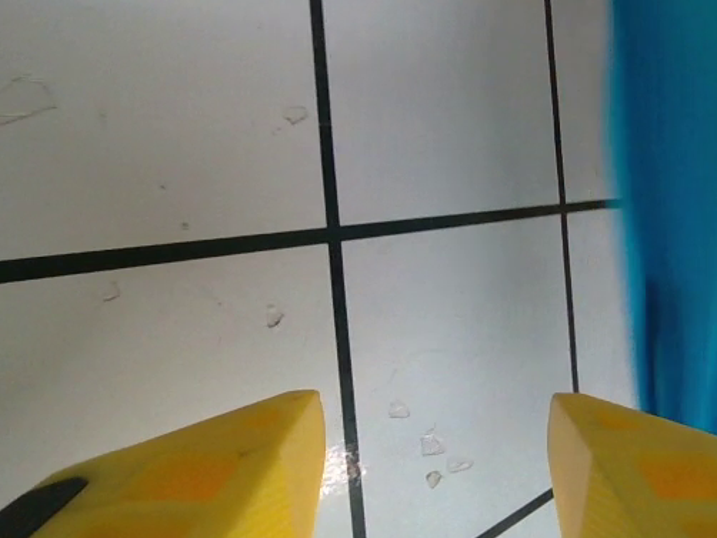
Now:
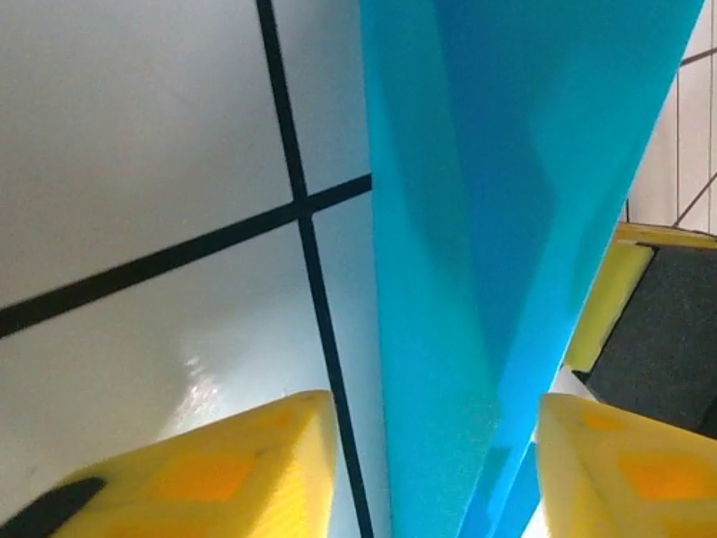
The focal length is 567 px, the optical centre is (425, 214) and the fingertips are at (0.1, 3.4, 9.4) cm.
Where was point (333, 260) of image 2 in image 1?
[580, 259]
